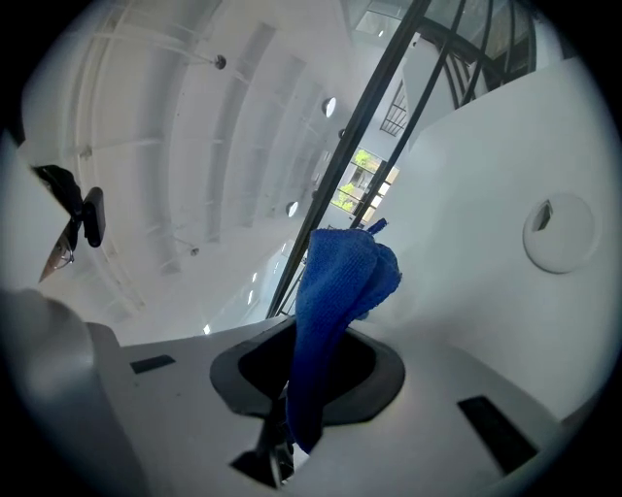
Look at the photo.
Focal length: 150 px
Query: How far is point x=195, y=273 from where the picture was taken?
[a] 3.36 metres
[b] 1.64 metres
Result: a
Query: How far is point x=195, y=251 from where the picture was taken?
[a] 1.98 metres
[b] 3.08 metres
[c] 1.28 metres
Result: b
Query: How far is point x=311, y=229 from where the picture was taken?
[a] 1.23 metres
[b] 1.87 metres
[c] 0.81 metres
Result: c
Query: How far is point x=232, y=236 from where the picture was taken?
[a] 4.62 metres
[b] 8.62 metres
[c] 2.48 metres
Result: a
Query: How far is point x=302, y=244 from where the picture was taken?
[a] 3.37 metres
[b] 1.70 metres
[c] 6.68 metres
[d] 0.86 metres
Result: d
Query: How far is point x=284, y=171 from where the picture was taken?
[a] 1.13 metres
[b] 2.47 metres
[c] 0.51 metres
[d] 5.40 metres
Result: d
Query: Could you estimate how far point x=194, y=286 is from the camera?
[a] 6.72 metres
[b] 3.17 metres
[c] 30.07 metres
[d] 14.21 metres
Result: b
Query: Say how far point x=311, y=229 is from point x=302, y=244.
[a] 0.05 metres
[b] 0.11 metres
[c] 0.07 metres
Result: b
